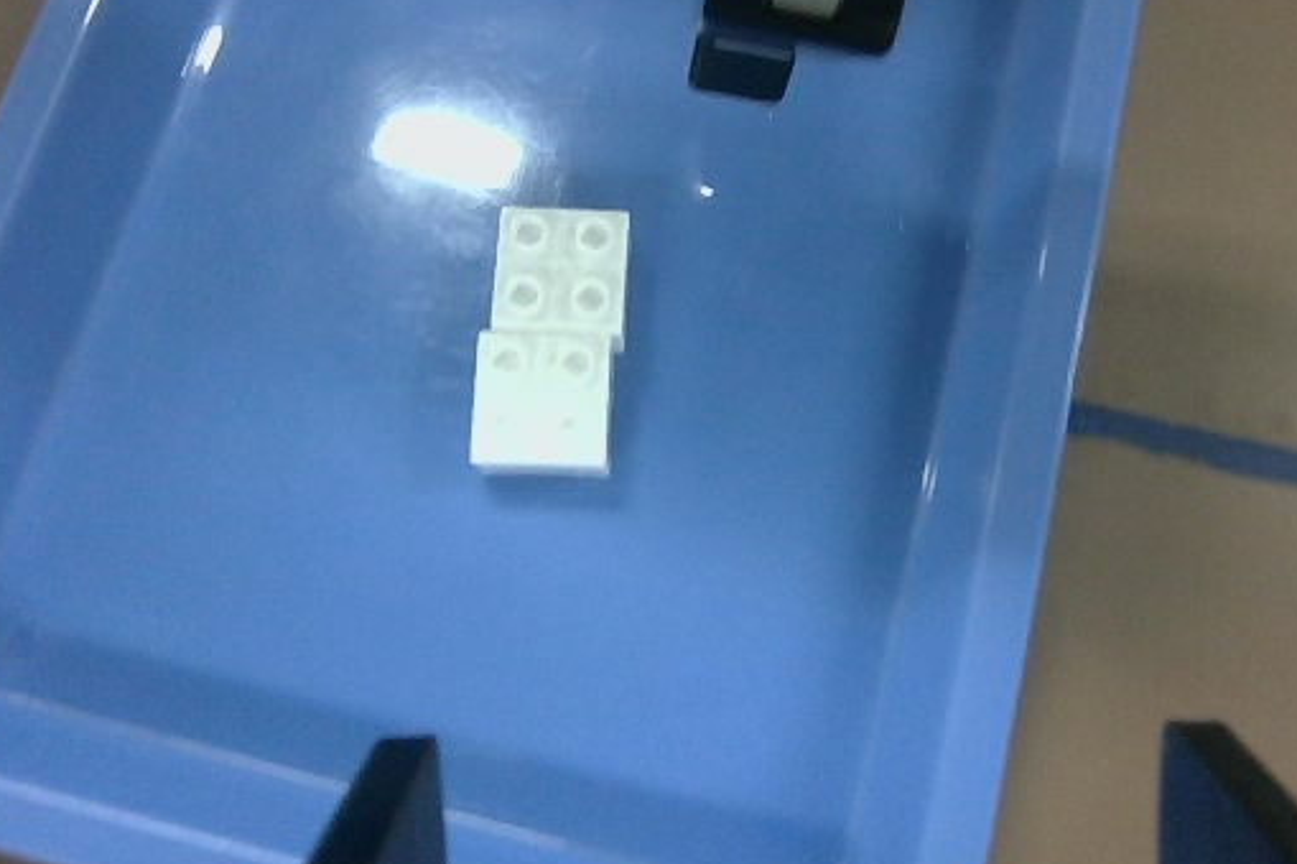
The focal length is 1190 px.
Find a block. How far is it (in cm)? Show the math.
Position in the image: (538, 421)
Endpoints: (538, 472), (544, 332)
Size in pixels = sqrt((544 - 538)^2 + (472 - 332)^2) = 140 px
Actual size ≈ 3.3 cm
Depth = focal length * actual size / size in pixels = 1190 * 3.3 / 140 = 28.1 cm
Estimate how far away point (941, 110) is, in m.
0.322
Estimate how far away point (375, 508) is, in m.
0.291
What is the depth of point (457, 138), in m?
0.317
